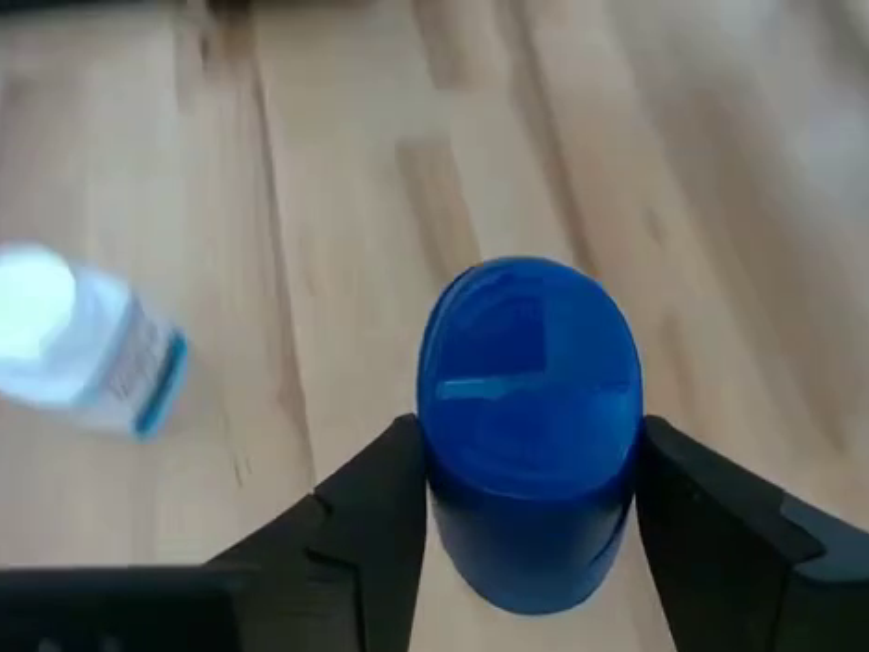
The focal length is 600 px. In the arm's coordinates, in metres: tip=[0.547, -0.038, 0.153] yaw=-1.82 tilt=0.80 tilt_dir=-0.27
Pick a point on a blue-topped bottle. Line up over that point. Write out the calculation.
Blue-topped bottle: at (528, 436)
Going straight down, the gripper lands at: (540, 439)
Error right in the image ≈ -0.004 m
Error up in the image ≈ -0.005 m
Image right, in the arm's axes = (cos(yaw), sin(yaw)) = (cos(-1.82), sin(-1.82)) = (-0.247, -0.969)
Image up, in the arm's axes = (-sin(yaw), cos(yaw)) = (0.969, -0.247)
Move = error right · image right + error up · image up = -0.004 · (-0.247, -0.969) + (-0.005) · (0.969, -0.247) = (-0.004, 0.005) m
New position = tip + move = (0.547, -0.038) + (-0.004, 0.005) = (0.543, -0.033) m
Length of the move = √((-0.004)² + 0.005²) = 0.006 m
Lined up already (within 0.02 m)? 0.006 < 0.02, so yes
